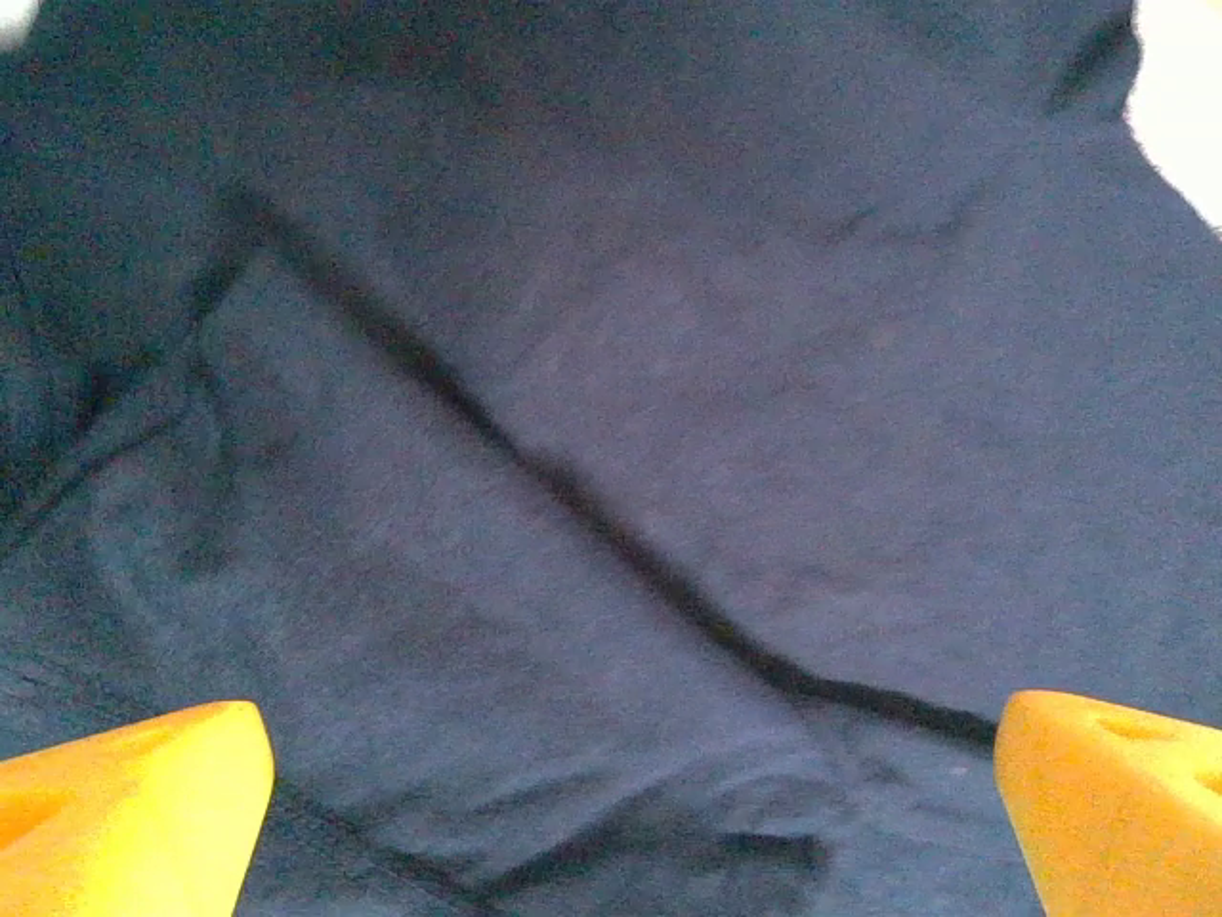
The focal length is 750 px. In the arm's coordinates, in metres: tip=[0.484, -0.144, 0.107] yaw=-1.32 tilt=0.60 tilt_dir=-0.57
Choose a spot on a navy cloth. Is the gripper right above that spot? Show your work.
Navy cloth: pixel (842, 285)
Going straight down, the gripper lands at: (460, 593)
Gap right in the image ≈ 0.111 m
Gap up in the image ≈ 0.076 m
Image right, in the arm's axes = (cos(yaw), sin(yaw)) = (cos(-1.32), sin(-1.32)) = (0.248, -0.969)
Image up, in the arm's axes = (-sin(yaw), cos(yaw)) = (0.969, 0.248)
Move = gap right × image right + gap up × image up = 0.111 × (0.248, -0.969) + 0.076 × (0.969, 0.248) = (0.101, -0.089) m
Target = tip + move = (0.484, -0.144) + (0.101, -0.089) = (0.585, -0.233) m
Distance to move = √(0.101² + (-0.089)²) = 0.135 m
Lined up (within 0.02 m)? 0.135 ≥ 0.02, so no
